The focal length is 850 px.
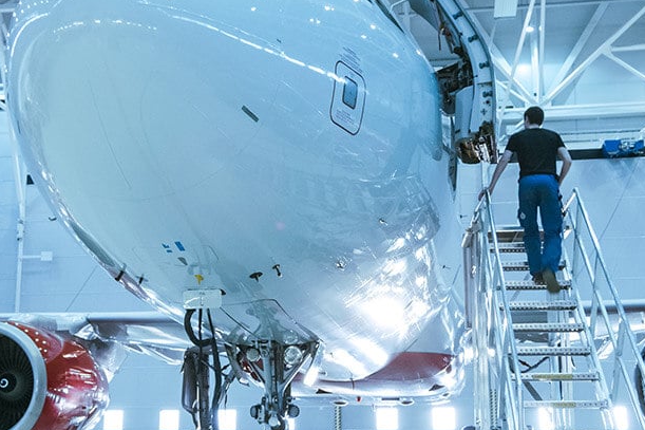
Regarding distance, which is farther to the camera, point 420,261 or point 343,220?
point 420,261

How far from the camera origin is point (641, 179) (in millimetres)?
20219

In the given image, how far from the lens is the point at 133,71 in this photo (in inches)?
139

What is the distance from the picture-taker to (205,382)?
5.49 meters

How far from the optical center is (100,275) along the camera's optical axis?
70.2 feet

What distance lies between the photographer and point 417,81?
201 inches

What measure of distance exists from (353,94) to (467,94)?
2611 mm

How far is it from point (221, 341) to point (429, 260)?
64.8 inches

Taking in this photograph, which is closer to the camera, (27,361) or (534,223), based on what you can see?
(534,223)

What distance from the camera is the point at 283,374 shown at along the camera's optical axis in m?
6.03

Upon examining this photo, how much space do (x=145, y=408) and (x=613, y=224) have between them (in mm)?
12125

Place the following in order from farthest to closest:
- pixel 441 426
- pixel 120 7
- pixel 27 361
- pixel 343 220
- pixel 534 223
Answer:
pixel 441 426 → pixel 27 361 → pixel 534 223 → pixel 343 220 → pixel 120 7

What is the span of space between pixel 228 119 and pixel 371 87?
3.13ft

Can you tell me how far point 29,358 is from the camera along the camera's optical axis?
688 centimetres

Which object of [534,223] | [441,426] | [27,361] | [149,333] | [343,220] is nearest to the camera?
[343,220]

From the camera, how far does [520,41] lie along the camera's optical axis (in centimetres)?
1864

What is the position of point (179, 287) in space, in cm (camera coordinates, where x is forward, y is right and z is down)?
(474, -80, 41)

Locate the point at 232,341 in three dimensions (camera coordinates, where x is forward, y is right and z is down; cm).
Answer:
(591, -63, 88)

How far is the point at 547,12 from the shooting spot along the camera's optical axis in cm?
2065

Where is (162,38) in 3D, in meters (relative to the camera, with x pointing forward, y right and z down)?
(3.51, -0.66, -0.72)

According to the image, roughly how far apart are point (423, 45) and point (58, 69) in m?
17.4

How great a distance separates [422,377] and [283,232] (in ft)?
21.8

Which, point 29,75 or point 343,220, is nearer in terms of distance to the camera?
point 29,75
